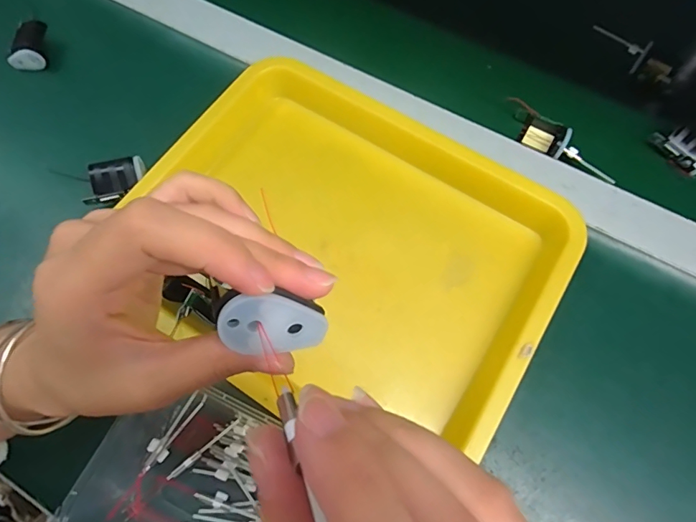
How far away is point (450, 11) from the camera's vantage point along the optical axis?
2.541ft

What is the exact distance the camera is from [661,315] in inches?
13.84

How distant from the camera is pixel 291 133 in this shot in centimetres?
39.9

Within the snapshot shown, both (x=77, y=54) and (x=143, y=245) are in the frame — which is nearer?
(x=143, y=245)

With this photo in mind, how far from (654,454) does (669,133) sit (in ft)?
0.914

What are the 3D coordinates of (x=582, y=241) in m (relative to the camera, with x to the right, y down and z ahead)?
(0.181, -0.015, 0.338)

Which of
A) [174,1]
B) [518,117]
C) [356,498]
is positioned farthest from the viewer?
[174,1]

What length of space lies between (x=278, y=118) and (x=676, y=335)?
37.8cm

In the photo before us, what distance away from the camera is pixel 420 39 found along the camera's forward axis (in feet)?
1.648

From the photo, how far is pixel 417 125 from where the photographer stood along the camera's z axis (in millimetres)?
389

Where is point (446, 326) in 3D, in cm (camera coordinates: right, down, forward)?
(7.8, 5.2, 34.7)

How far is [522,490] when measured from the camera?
31.0 cm

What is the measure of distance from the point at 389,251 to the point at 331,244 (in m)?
0.049

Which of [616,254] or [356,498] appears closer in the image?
[356,498]

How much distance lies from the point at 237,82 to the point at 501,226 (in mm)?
265

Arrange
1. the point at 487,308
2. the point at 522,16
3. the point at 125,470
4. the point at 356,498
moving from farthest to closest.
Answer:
the point at 522,16, the point at 487,308, the point at 125,470, the point at 356,498

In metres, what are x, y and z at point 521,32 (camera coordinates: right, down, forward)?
(0.289, -0.381, 0.731)

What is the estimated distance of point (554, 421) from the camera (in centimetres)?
32.3

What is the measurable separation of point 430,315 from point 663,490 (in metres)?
0.199

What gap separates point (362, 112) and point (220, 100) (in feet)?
0.416

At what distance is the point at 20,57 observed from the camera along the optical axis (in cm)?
42.2

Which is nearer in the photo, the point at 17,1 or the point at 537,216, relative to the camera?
the point at 537,216

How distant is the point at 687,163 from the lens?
1.305 feet
